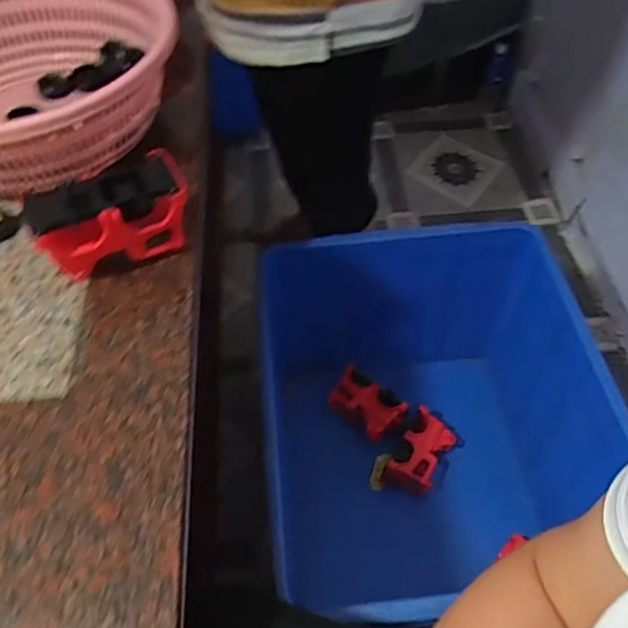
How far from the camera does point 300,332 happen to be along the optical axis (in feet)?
3.992

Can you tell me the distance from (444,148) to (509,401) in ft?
2.857

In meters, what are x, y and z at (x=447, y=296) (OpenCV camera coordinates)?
(0.256, -0.034, 1.154)

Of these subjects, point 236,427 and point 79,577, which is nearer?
point 79,577

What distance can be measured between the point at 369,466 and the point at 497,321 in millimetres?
379

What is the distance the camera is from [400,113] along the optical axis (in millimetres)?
1731

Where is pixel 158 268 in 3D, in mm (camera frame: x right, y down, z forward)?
(-174, -51, 672)

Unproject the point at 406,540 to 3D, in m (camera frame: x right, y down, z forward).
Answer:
(0.184, 0.449, 1.194)

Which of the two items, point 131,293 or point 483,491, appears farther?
point 483,491

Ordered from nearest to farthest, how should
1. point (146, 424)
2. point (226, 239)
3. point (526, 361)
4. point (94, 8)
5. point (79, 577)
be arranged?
1. point (79, 577)
2. point (146, 424)
3. point (94, 8)
4. point (526, 361)
5. point (226, 239)

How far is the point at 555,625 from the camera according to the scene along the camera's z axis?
1.107ft

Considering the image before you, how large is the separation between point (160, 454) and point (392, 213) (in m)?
1.296

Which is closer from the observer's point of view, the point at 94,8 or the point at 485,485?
the point at 94,8

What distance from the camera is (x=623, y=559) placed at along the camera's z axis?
0.935ft

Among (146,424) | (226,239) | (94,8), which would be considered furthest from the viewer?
(226,239)

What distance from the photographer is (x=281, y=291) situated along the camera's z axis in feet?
3.769

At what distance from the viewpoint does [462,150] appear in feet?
5.774

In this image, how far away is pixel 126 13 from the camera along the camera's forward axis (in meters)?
0.766

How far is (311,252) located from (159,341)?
50.7 cm

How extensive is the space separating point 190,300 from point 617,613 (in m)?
0.478

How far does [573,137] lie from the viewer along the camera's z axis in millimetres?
1385

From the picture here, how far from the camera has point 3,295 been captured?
632 millimetres

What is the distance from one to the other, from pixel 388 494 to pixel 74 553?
0.812 meters
